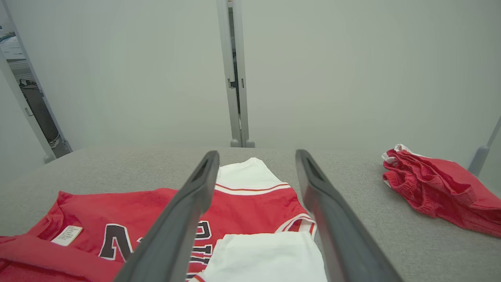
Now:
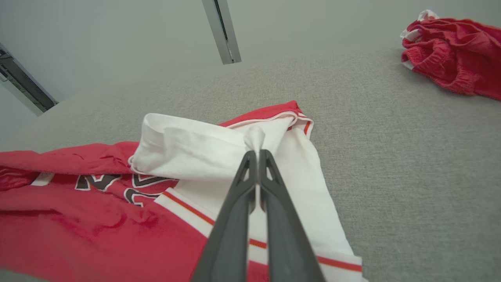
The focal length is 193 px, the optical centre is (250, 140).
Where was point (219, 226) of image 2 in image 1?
on the gripper
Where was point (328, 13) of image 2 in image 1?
[325, 117]
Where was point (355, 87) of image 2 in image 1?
[348, 195]
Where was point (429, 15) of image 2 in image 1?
[402, 148]
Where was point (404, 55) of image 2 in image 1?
[385, 175]
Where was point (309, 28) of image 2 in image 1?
[309, 125]
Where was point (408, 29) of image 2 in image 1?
[388, 153]
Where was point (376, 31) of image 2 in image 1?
[363, 136]
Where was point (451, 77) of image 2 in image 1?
[419, 201]
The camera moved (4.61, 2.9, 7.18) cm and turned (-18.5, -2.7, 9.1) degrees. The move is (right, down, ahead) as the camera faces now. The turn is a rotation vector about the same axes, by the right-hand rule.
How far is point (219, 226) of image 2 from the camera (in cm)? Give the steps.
In image 1: it moves with the camera, so can't triangulate
Depth ≈ 6.3 cm
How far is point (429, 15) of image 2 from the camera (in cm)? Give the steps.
In image 1: (402, 148)
Lens distortion: too large to triangulate
Depth ≈ 24.5 cm
